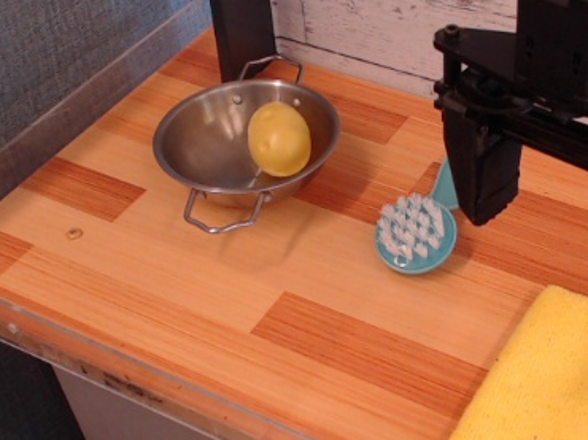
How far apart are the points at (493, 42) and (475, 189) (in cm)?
5.1
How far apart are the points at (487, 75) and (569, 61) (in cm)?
4.7
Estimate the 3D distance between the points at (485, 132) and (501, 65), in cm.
2.5
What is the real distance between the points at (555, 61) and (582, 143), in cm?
3.2
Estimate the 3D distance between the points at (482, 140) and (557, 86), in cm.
4.2
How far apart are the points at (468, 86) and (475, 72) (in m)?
0.006
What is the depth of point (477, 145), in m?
0.326
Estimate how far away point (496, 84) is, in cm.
32.6
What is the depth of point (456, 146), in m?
0.332
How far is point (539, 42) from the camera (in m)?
0.286
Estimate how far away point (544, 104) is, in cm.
29.5
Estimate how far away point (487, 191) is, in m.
0.345
